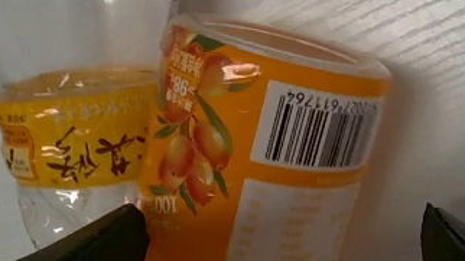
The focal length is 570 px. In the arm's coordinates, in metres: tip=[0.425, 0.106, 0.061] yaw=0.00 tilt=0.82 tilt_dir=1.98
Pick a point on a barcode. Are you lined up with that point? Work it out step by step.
Barcode: pixel (316, 131)
Going straight down, the gripper lands at: (284, 221)
Gap right in the picture ≈ 0.012 m
Gap up in the picture ≈ 0.024 m
Picture right, in the arm's axes = (cos(yaw), sin(yaw)) = (cos(0.00), sin(0.00)) = (1.000, 0.000)
Picture up, in the arm's axes = (-sin(yaw), cos(yaw)) = (0.000, 1.000)
Move = gap right * picture right + gap up * picture up = 0.012 * (1.000, 0.000) + 0.024 * (0.000, 1.000) = (0.012, 0.024) m
New position = tip + move = (0.425, 0.106) + (0.012, 0.024) = (0.437, 0.130) m
Length of the move = sqrt(0.012^2 + 0.024^2) = 0.027 m
Lined up (within 0.02 m)? 0.027 >= 0.02, so no
